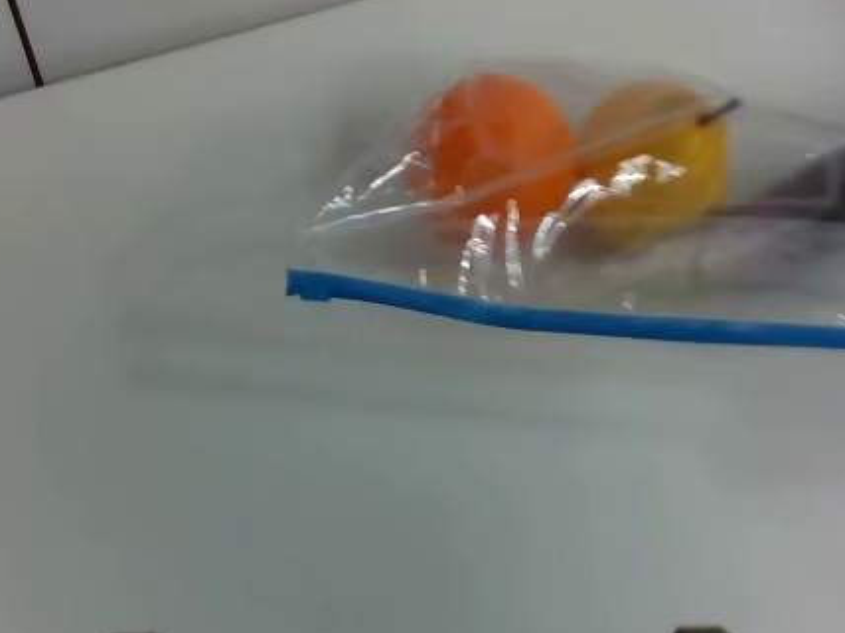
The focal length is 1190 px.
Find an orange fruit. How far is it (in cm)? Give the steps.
Location: (494, 140)
Edge pixels: (493, 73), (493, 213)
Size in the image = 213 - 73 = 140 px
Physical size ≈ 5.9 cm
Depth = focal length × physical size / size in the image = 1190 × 5.9 / 140 = 50.1 cm
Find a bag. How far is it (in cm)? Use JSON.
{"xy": [547, 196], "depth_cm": 53.0}
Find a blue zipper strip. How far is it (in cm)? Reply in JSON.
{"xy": [310, 284], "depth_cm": 43.5}
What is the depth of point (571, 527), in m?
0.51
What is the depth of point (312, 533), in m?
0.50
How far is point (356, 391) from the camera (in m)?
0.53
